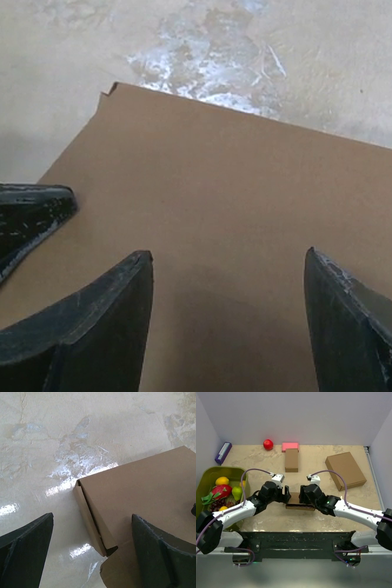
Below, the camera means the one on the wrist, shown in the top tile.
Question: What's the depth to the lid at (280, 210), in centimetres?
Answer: 18.2

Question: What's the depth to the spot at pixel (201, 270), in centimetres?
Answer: 17.2

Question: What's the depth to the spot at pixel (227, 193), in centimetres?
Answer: 18.9

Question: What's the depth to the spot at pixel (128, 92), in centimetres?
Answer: 23.0

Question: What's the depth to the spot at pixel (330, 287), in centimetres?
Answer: 10.8

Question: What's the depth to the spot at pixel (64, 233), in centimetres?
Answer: 18.8

